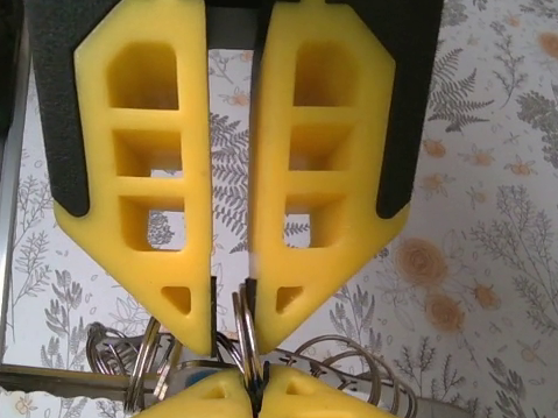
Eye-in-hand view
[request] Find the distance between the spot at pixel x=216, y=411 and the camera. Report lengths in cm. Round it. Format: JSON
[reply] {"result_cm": 7}
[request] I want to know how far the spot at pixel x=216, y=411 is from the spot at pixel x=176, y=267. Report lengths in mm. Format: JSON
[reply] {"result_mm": 25}
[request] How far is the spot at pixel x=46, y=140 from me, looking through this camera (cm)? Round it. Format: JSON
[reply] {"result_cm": 7}
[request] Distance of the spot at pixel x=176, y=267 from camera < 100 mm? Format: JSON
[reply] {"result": true}
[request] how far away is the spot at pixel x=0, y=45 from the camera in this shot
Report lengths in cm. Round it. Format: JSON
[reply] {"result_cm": 39}
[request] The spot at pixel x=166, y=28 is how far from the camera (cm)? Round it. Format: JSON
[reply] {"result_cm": 7}
